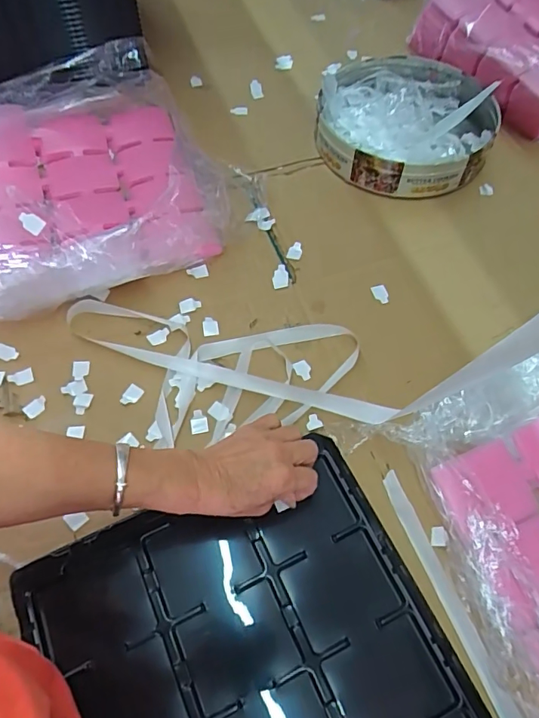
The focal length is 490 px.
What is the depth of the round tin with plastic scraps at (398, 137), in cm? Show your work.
Opposite edges: (314, 127), (500, 127)
True size ≈ 28.3 cm
Size in the image = 500 − 314 = 186 px
Distance from the camera = focal length × true size / size in the image = 490 × 28.3 / 186 = 74.6 cm
